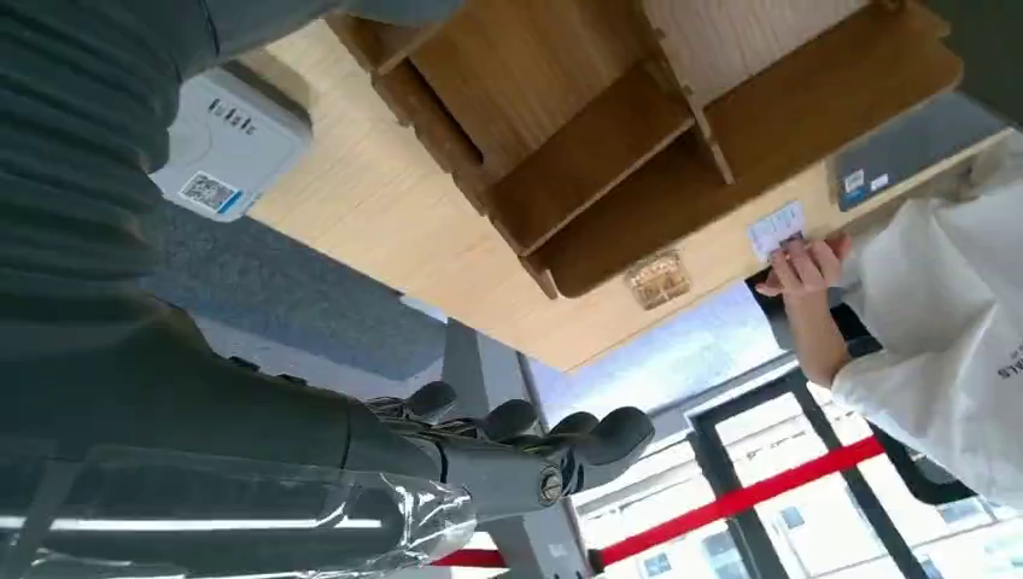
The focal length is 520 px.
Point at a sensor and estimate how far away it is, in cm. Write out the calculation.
Position in the image: (658, 278)
Opposite edges: (631, 291), (684, 267)
Span in pixels = sqrt((684 - 631)**2 + (291 - 267)**2) = 58 px
True span ~ 6.0 cm
Distance from the camera = focal length * true span / span in pixels = 520 * 6.0 / 58 = 53.8 cm
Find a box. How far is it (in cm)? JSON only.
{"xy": [604, 145], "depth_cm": 24.1}
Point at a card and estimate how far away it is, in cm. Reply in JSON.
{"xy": [775, 228], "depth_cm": 54.2}
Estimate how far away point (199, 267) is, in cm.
137.1
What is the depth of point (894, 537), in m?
2.688
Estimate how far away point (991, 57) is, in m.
0.218
